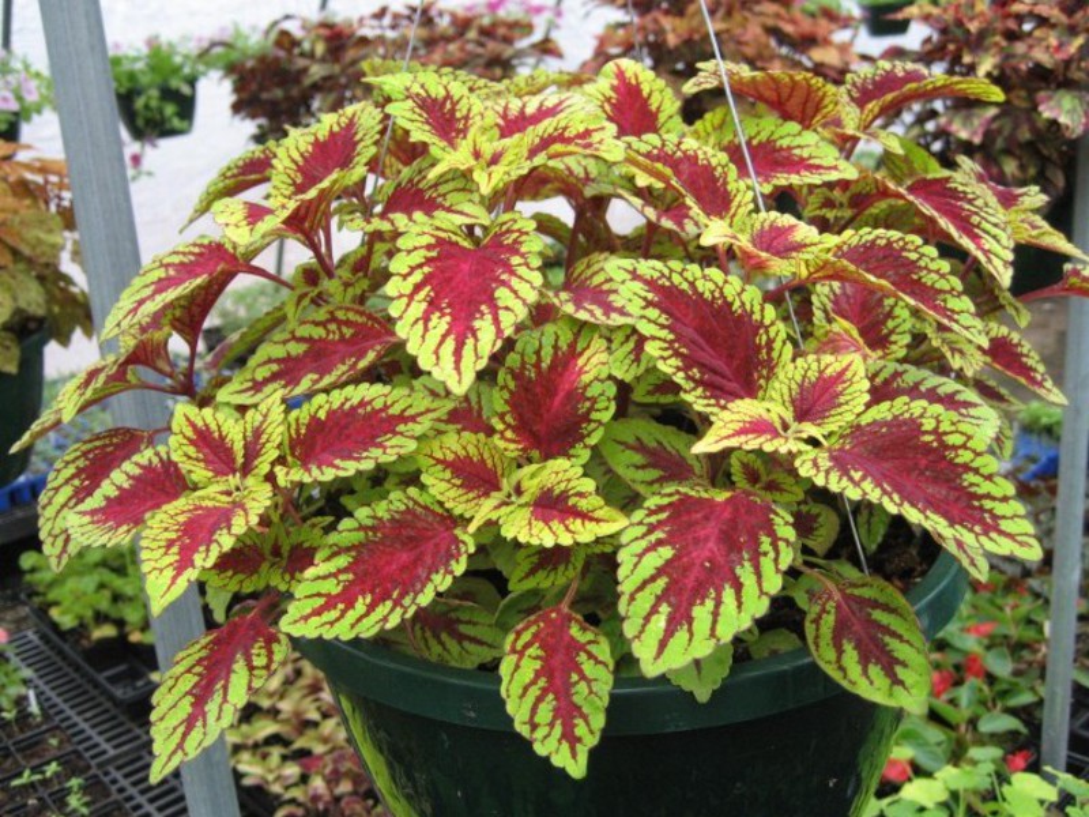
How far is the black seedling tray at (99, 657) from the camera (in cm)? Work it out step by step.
Endpoints: (27, 605), (146, 702)
Physical size ~ 29.3 cm
Apparent size = sqrt((146 - 27)**2 + (702 - 605)**2) = 154 px
Focal length ~ 1140 px
Depth = focal length * physical size / apparent size = 1140 * 29.3 / 154 = 216.9 cm
